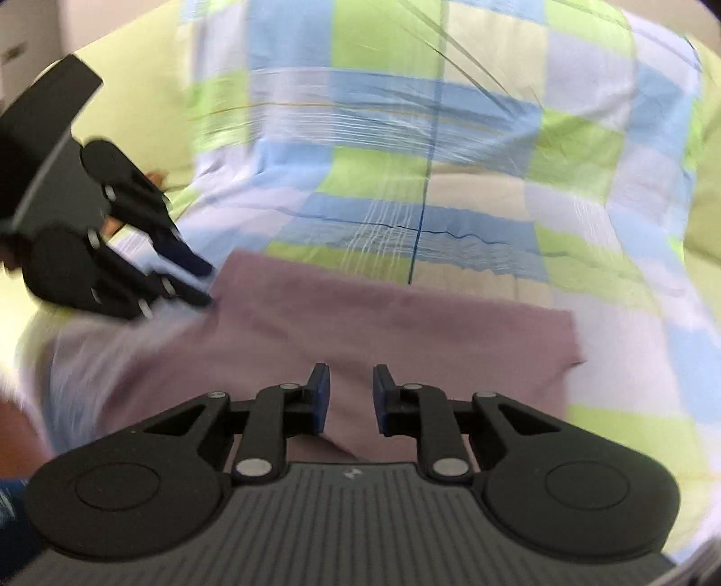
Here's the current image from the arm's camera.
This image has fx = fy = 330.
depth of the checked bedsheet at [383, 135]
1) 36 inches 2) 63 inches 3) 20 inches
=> 3) 20 inches
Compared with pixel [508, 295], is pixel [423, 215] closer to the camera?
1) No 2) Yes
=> 1) No
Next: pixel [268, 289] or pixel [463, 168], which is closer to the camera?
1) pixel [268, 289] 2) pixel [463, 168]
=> 1) pixel [268, 289]
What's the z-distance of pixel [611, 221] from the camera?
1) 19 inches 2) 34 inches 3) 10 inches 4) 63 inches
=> 1) 19 inches
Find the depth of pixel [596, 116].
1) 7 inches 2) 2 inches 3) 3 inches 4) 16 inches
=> 4) 16 inches
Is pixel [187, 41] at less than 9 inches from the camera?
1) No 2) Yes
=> 1) No
